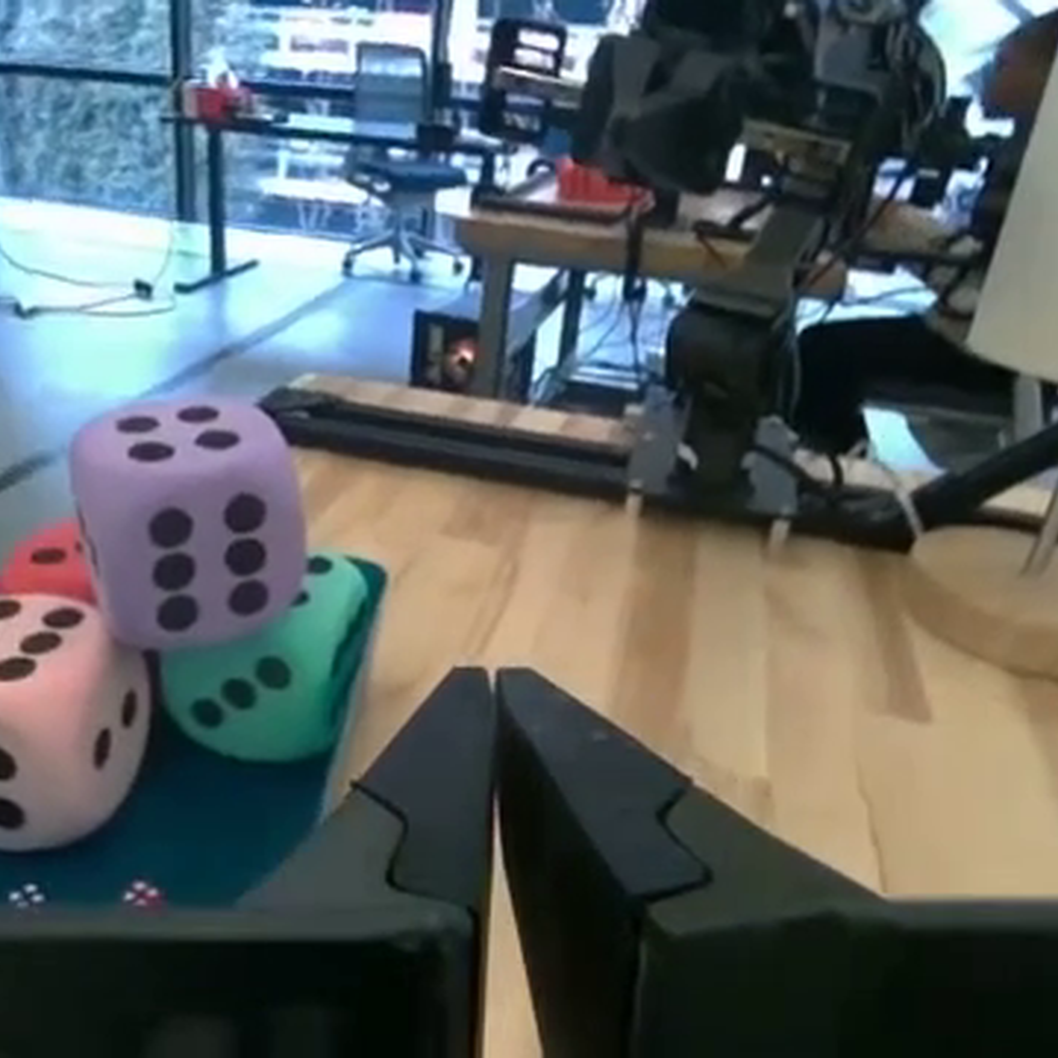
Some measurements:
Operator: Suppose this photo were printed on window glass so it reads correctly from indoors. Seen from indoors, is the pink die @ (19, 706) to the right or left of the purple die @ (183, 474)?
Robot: Left.
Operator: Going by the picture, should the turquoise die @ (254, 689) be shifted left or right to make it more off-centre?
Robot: Left.
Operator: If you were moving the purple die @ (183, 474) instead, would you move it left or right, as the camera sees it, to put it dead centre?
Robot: Right.
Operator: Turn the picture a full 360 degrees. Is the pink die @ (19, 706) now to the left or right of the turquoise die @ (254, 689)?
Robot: Left.
